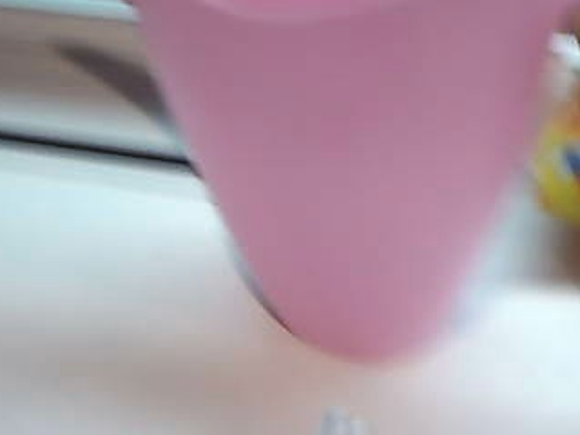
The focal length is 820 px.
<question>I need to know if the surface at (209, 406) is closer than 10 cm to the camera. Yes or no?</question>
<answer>no</answer>
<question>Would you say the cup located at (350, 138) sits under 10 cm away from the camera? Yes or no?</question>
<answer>no</answer>
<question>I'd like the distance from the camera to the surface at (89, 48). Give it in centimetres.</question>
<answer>The camera is 54 cm from the surface at (89, 48).</answer>
